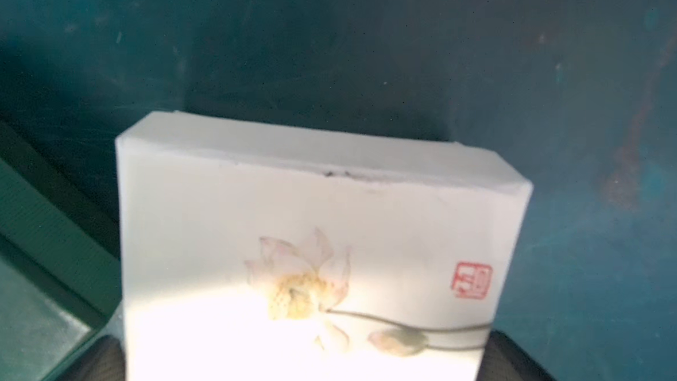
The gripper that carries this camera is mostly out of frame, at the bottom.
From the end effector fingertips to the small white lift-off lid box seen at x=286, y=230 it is 0.04 metres.
